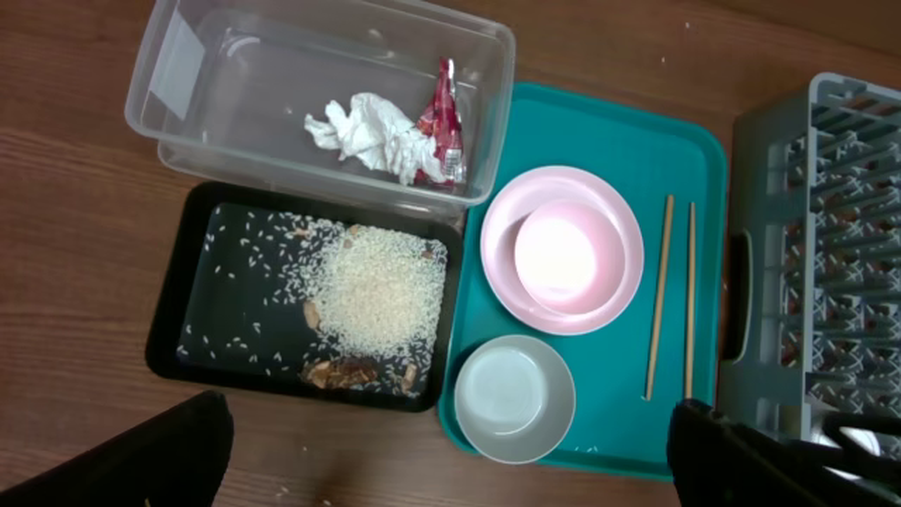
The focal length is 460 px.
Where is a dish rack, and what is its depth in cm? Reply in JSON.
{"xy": [842, 361], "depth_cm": 53.0}
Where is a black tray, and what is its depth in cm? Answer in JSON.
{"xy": [223, 310], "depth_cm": 45.1}
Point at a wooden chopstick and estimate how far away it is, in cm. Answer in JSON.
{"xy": [668, 218], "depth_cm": 53.9}
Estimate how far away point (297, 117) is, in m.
0.492
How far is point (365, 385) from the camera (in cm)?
46.0
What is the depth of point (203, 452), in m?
0.085
